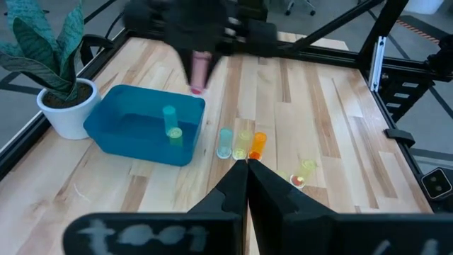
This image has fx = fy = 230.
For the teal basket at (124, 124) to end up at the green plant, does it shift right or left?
left
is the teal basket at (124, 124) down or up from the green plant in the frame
down
